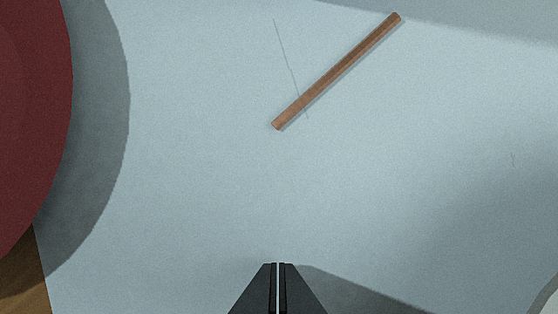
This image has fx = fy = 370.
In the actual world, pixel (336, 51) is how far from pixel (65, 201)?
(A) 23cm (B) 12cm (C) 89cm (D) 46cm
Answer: B
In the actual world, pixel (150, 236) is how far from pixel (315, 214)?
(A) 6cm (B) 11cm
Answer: A
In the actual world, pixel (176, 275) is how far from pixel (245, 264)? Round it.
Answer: 3cm.
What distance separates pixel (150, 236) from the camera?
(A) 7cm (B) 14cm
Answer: B
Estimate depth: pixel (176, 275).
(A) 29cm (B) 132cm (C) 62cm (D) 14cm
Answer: D
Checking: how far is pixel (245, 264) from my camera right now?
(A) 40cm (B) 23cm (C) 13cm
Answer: C
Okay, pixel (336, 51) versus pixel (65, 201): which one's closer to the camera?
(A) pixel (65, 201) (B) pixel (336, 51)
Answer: B
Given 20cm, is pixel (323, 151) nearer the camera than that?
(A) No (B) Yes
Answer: B
